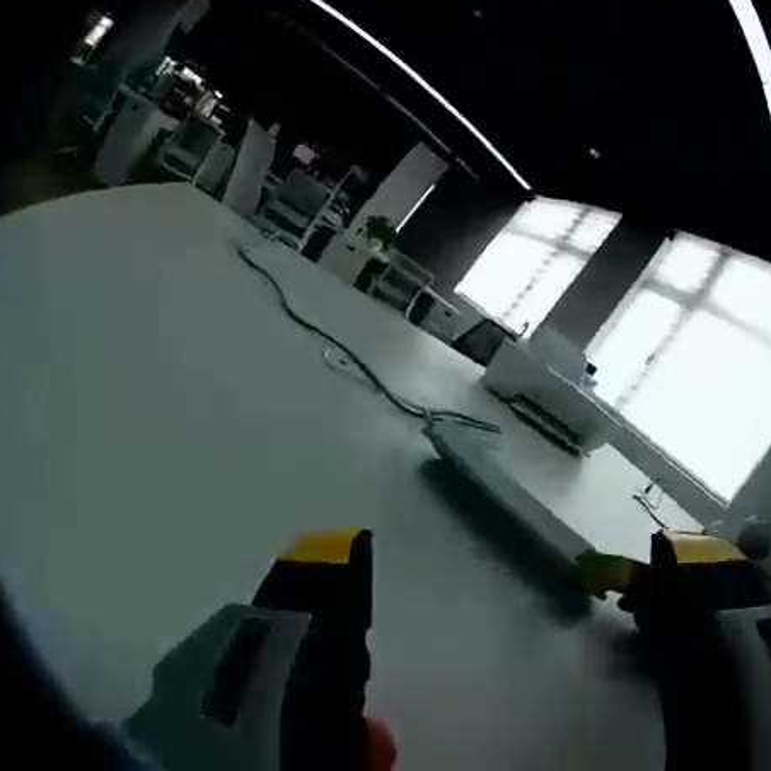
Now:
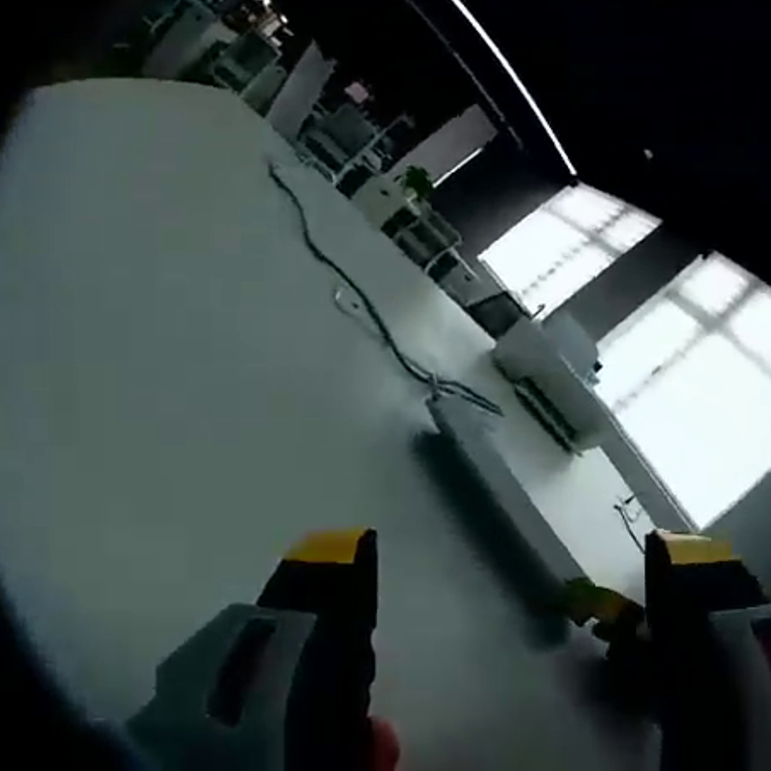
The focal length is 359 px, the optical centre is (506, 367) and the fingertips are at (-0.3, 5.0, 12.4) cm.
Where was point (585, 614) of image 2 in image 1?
[603, 588]
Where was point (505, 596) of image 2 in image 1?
[527, 589]
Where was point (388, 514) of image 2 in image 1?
[400, 535]
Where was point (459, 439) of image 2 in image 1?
[466, 463]
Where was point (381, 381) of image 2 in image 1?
[377, 422]
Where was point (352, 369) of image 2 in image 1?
[345, 415]
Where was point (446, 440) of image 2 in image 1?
[450, 465]
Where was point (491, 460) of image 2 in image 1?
[499, 476]
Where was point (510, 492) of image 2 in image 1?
[524, 502]
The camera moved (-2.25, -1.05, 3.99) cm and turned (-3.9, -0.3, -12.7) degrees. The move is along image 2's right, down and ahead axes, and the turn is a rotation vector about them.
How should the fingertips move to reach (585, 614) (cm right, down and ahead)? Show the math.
Match in image 1: (603, 588)
Lens distortion: too large to triangulate
Depth ≈ 23.0 cm
Right of the camera ≈ 6.3 cm
Down from the camera ≈ 19.7 cm
Offset = (right, down, depth) - fingertips = (6.3, 19.7, 23.0) - (-0.3, 5.0, 12.4) = (6.6, 14.7, 10.6) cm
Is that point where the fingertips would close? no
